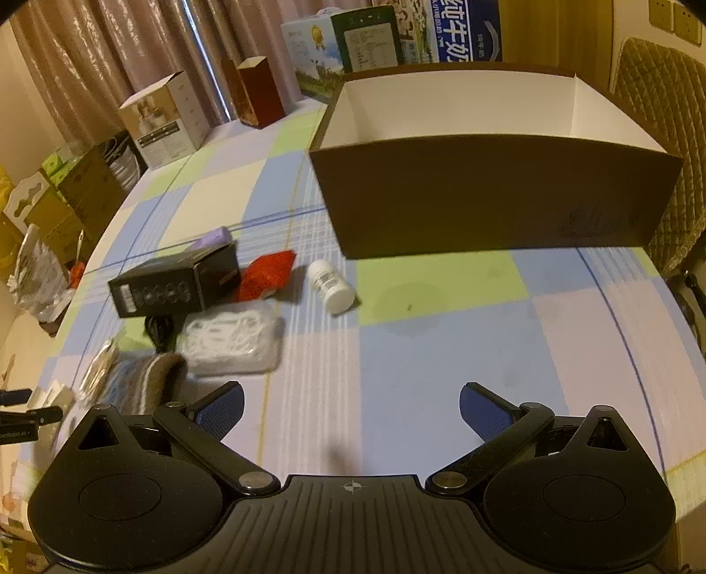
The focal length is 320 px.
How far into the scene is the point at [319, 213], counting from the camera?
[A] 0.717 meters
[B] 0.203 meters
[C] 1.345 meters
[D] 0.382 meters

D

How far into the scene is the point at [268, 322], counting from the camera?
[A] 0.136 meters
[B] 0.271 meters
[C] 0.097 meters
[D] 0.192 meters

B

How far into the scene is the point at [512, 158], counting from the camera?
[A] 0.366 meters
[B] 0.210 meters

B

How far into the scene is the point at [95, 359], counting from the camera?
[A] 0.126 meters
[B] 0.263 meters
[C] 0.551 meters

B

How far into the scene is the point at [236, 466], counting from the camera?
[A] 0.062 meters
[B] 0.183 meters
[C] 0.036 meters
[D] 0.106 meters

A

